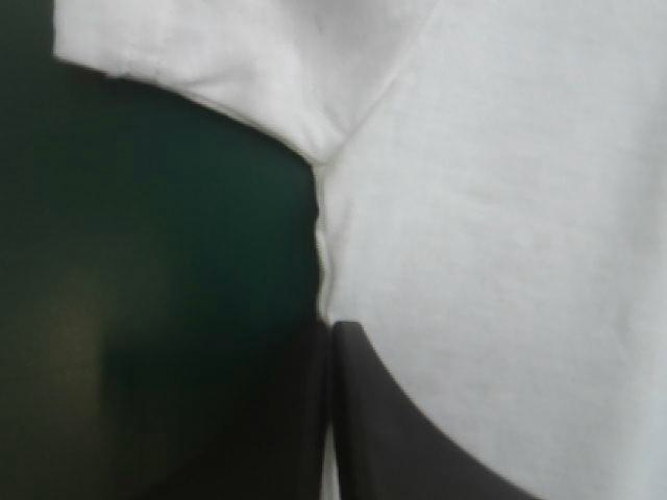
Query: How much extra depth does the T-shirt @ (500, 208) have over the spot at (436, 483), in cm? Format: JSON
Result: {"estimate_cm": 6.7}
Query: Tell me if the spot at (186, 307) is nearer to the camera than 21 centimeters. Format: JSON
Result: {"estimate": true}
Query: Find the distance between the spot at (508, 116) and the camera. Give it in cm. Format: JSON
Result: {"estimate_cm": 12.7}
